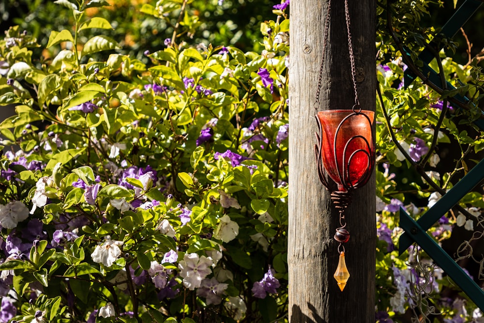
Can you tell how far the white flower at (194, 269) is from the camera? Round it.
89 centimetres

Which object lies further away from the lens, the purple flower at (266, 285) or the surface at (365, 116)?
the purple flower at (266, 285)

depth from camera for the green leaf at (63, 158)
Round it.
98 centimetres

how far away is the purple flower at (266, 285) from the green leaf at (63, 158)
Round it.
31 centimetres

